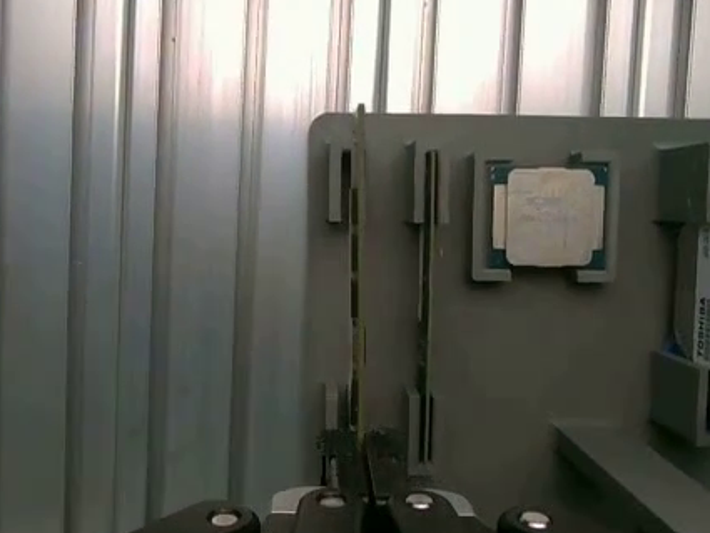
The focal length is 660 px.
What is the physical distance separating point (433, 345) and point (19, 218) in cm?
20.2

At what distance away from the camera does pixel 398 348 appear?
30.6cm

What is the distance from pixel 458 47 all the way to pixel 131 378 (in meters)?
0.219

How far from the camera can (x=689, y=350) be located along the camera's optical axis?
0.295 m

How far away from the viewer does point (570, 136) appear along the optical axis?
0.305 meters

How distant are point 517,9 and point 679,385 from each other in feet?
0.601

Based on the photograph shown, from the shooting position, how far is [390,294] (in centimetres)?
30.4

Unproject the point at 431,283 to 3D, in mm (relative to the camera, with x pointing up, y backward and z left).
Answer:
(-7, -289, -33)

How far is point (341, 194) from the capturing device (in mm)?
291

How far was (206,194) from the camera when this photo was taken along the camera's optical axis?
30.3 cm

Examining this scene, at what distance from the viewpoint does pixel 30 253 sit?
0.300 metres

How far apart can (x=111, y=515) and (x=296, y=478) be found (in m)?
0.092

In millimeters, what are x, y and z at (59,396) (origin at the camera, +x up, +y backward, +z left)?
(-62, -306, 141)

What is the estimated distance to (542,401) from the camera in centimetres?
31.4
